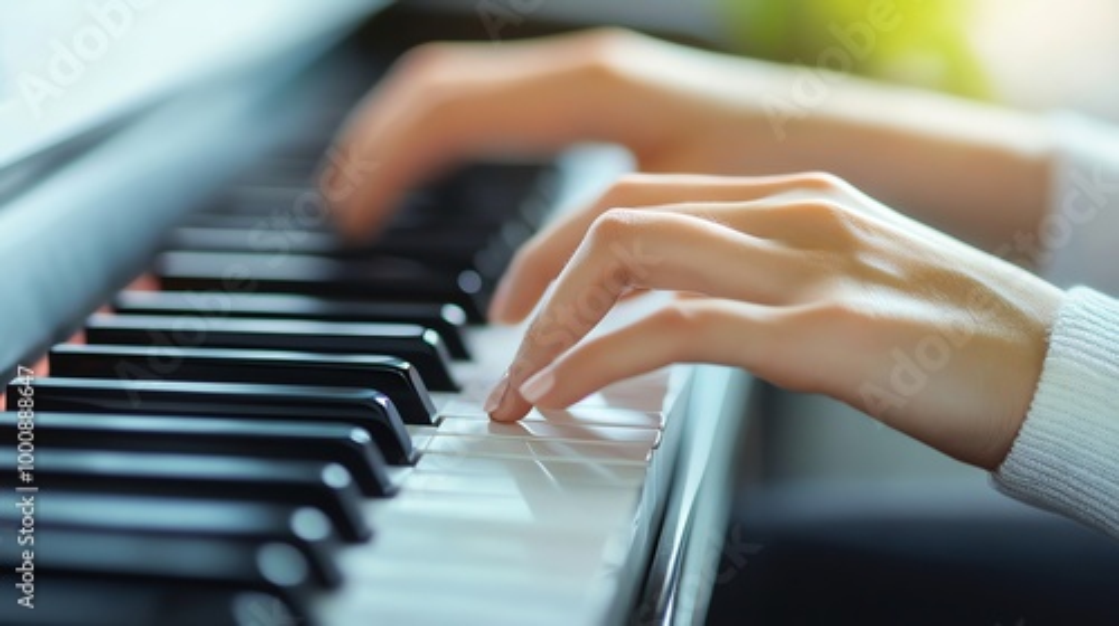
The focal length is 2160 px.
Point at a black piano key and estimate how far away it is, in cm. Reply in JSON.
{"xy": [231, 405], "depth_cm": 46.6}
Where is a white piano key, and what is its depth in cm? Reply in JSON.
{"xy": [536, 468], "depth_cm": 45.9}
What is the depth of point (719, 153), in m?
0.666
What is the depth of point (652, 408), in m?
0.500
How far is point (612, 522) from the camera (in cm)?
43.0
